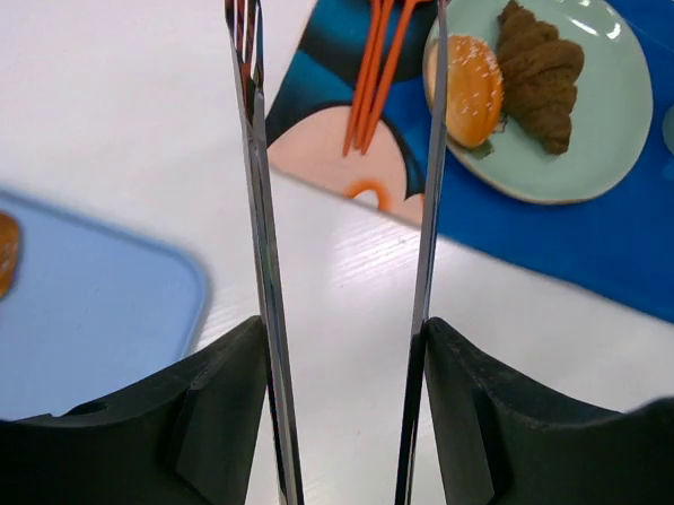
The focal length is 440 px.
gripper pushed 0.06 m where it points... still short of the blue tray at (102,310)? Answer yes or no.
yes
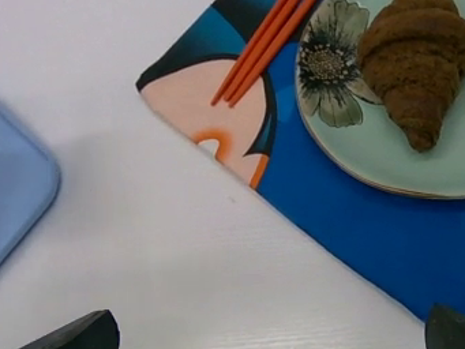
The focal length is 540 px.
gripper pushed 0.092 m where it points... still short of the croissant? Answer yes or no.
yes
